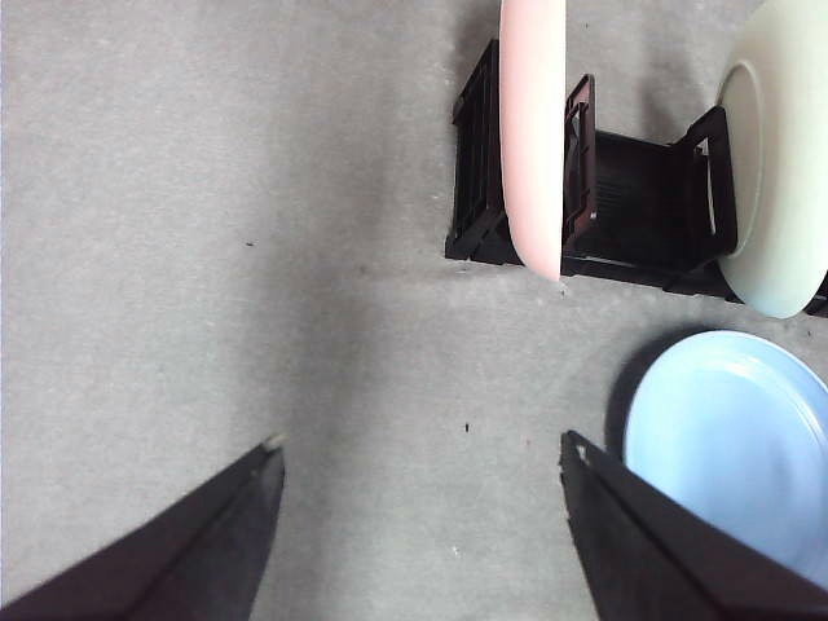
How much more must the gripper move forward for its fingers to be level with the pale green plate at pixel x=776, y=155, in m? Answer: about 0.208m
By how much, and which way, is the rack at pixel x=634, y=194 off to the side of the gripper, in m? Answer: 0.160m right
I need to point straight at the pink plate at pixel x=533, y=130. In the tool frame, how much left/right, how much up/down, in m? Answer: 0.047m right / 0.055m up
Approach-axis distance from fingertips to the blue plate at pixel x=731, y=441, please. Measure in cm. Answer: about 25.2cm
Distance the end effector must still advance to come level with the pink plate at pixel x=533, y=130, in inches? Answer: about 6.4in
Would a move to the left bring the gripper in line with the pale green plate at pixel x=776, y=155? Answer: no
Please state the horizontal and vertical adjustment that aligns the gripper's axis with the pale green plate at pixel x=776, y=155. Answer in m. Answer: 0.181m right / 0.040m up
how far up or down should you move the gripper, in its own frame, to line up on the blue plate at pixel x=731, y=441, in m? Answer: 0.160m down
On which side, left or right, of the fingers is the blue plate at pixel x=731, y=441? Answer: right
